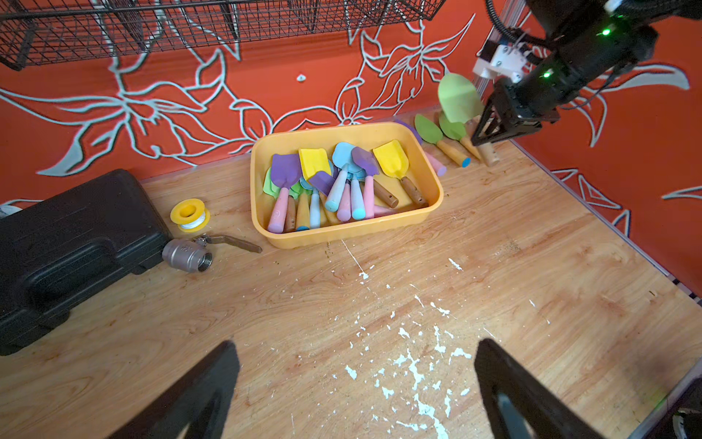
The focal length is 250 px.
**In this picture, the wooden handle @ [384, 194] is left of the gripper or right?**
right

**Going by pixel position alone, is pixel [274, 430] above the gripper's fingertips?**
no

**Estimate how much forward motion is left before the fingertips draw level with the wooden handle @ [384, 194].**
0.411 metres

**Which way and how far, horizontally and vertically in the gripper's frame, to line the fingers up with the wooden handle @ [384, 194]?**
0.061 metres to the right, 0.113 metres down

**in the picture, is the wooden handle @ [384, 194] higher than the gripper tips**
yes

